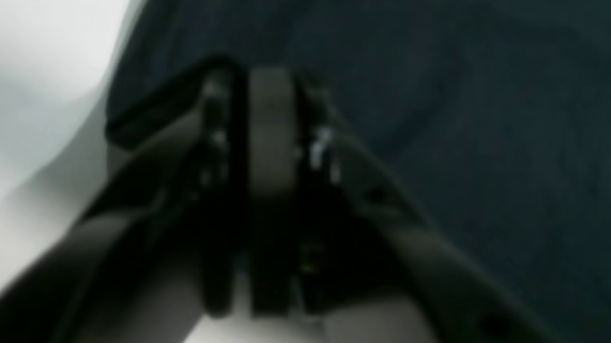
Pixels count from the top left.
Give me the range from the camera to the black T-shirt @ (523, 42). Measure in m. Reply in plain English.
Around 0.321 m.
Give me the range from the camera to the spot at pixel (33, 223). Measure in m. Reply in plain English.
Around 0.191 m.
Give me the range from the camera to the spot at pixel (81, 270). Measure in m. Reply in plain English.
Around 0.067 m.
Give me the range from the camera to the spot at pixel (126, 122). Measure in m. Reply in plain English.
Around 0.213 m.
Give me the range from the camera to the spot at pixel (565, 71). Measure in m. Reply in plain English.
Around 0.328 m.
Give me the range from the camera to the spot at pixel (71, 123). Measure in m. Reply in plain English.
Around 0.205 m.
